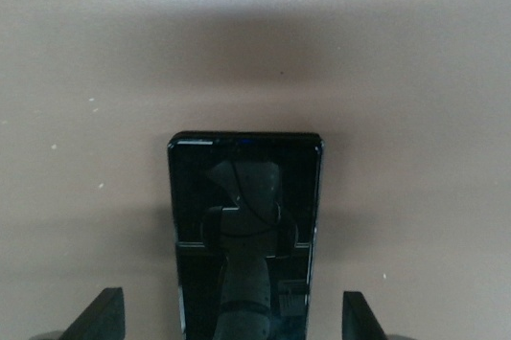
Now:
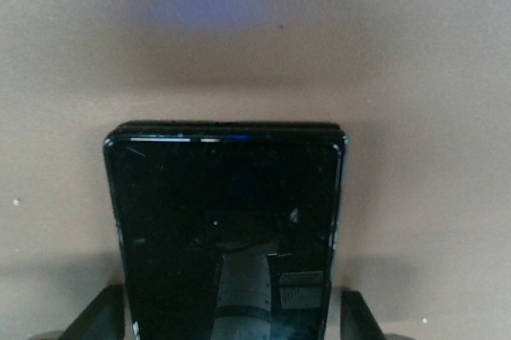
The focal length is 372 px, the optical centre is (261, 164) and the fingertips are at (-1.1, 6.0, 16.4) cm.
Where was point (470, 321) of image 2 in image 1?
[426, 284]
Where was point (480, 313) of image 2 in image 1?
[434, 277]
